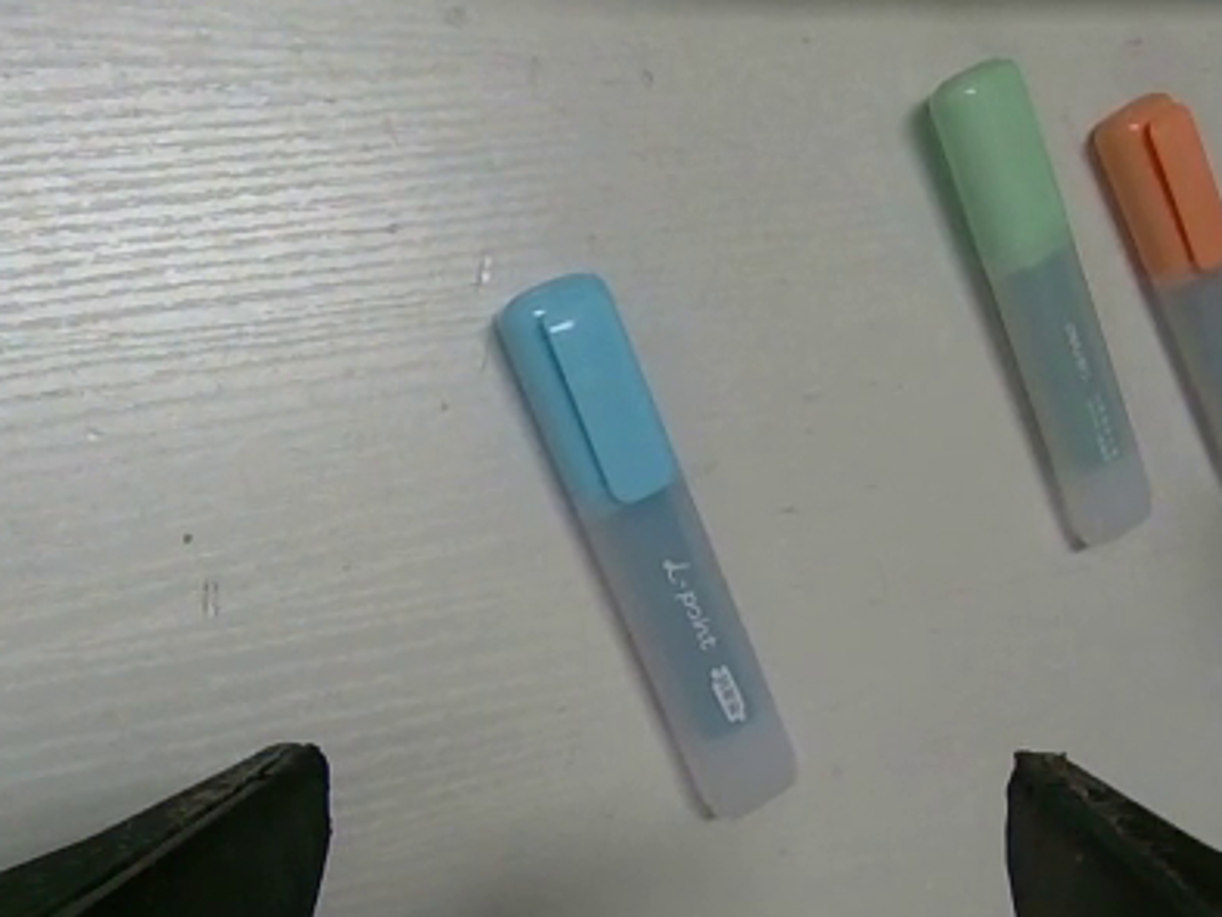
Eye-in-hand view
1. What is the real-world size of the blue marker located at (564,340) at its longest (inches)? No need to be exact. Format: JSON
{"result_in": 5}
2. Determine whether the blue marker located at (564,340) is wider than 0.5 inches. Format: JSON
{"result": true}
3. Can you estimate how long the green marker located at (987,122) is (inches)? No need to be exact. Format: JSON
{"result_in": 5}
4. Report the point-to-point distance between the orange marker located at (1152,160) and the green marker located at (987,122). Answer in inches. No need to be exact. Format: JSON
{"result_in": 2}
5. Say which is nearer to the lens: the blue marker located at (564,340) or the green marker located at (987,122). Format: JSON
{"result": "blue marker"}
